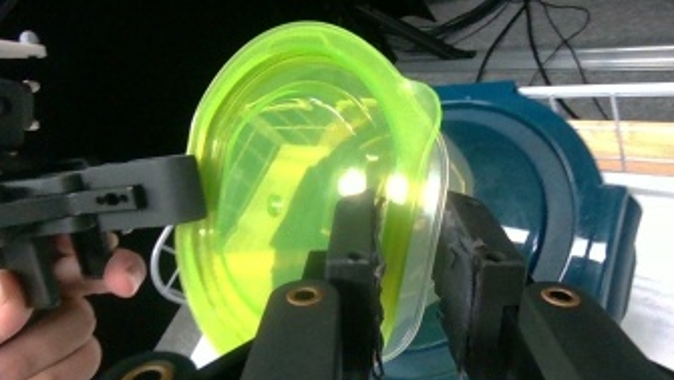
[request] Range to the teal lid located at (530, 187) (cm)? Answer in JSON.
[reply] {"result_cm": 16.4}
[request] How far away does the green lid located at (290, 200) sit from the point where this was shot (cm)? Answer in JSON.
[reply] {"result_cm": 14.4}
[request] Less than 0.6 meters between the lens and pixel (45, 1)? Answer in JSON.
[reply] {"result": false}
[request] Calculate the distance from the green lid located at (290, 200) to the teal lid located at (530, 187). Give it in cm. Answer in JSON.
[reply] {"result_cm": 9.2}
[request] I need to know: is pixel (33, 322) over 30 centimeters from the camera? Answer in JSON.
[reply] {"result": false}
